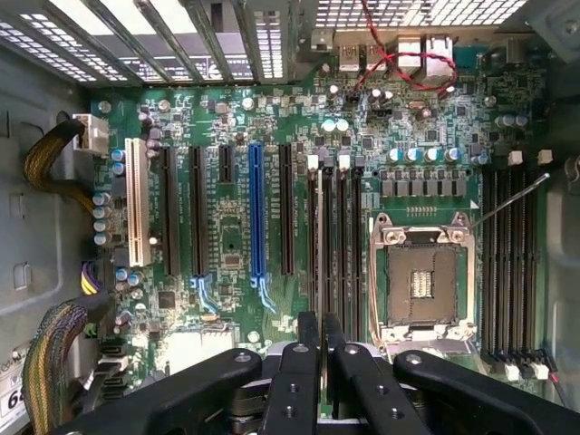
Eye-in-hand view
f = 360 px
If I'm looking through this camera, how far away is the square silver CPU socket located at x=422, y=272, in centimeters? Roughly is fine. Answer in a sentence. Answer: It's roughly 25 cm from the lens.
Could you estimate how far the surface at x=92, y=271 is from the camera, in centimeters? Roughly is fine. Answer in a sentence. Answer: I'd say 22 cm.
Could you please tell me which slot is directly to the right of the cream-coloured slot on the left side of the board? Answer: A long black slot.
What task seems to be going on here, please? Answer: A gripper seems to be working on the inside of a computer, perhaps to fit or remove a part.
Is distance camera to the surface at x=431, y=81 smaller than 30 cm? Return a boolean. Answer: True
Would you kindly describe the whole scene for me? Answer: The view looks into an open metal computer case with a green circuit board full of slots, connectors and small components. Bundles of coloured cables run along the left side, and a square metal processor socket sits towards the right. A black gripper reaches in from the bottom of the picture.
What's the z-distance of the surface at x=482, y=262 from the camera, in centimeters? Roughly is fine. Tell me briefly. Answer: Maybe 25 cm.
